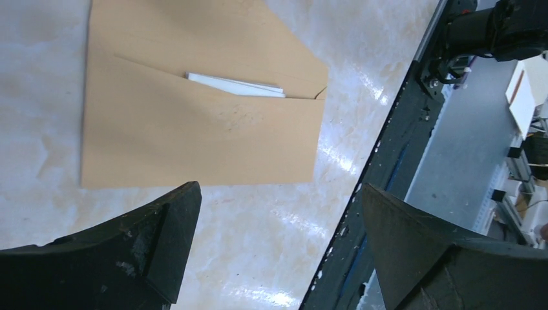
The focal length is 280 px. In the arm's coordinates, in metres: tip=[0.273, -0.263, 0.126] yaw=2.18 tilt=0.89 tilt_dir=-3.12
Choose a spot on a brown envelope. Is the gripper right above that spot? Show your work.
Brown envelope: pixel (174, 132)
Where the gripper would land: (203, 159)
Gap right in the picture ~ -0.024 m
Gap up in the picture ~ 0.025 m
Picture right, in the arm's axes = (cos(yaw), sin(yaw)) = (cos(2.18), sin(2.18)) = (-0.572, 0.820)
Picture up, in the arm's axes = (-sin(yaw), cos(yaw)) = (-0.820, -0.572)
Move = gap right * picture right + gap up * picture up = -0.024 * (-0.572, 0.820) + 0.025 * (-0.820, -0.572) = (-0.007, -0.034) m
Target = tip + move = (0.273, -0.263) + (-0.007, -0.034) = (0.266, -0.297) m
Length of the move = sqrt((-0.007)**2 + (-0.034)**2) = 0.035 m
Lined up (within 0.02 m)? 0.035 >= 0.02, so no
